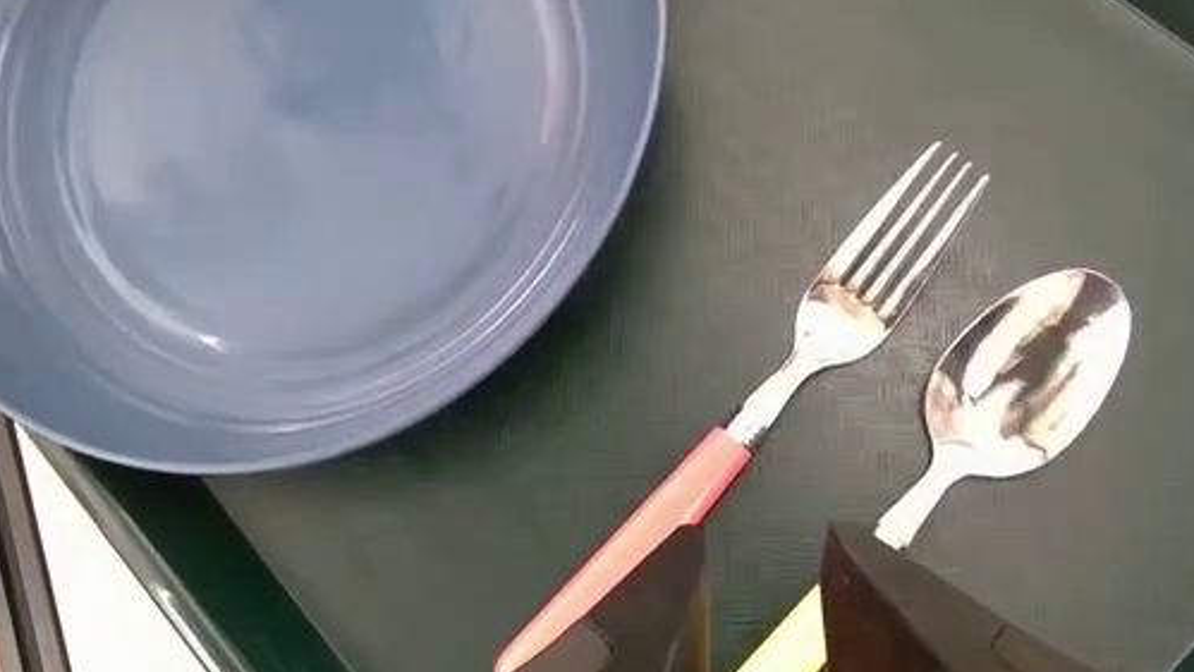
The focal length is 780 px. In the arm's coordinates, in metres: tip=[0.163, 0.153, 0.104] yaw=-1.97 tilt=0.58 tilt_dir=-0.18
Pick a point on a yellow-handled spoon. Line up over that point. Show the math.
Yellow-handled spoon: at (1020, 371)
Going straight down, the gripper lands at: (782, 570)
Error right in the picture ~ 0.070 m
Error up in the picture ~ 0.056 m
Picture right, in the arm's axes = (cos(yaw), sin(yaw)) = (cos(-1.97), sin(-1.97)) = (-0.389, -0.921)
Picture up, in the arm's axes = (-sin(yaw), cos(yaw)) = (0.921, -0.389)
Move = error right * picture right + error up * picture up = 0.070 * (-0.389, -0.921) + 0.056 * (0.921, -0.389) = (0.024, -0.086) m
Target = tip + move = (0.163, 0.153) + (0.024, -0.086) = (0.187, 0.067) m
Length of the move = sqrt(0.024**2 + (-0.086)**2) = 0.089 m
Lined up already (within 0.02 m)? 0.089 >= 0.02, so no
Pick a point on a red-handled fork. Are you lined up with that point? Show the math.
Red-handled fork: at (843, 324)
Going straight down, the gripper lands at: (782, 570)
Error right in the picture ~ 0.019 m
Error up in the picture ~ 0.072 m
Picture right, in the arm's axes = (cos(yaw), sin(yaw)) = (cos(-1.97), sin(-1.97)) = (-0.389, -0.921)
Picture up, in the arm's axes = (-sin(yaw), cos(yaw)) = (0.921, -0.389)
Move = error right * picture right + error up * picture up = 0.019 * (-0.389, -0.921) + 0.072 * (0.921, -0.389) = (0.059, -0.046) m
Target = tip + move = (0.163, 0.153) + (0.059, -0.046) = (0.222, 0.107) m
Length of the move = sqrt(0.059**2 + (-0.046)**2) = 0.075 m
Lined up (within 0.02 m)? 0.075 >= 0.02, so no
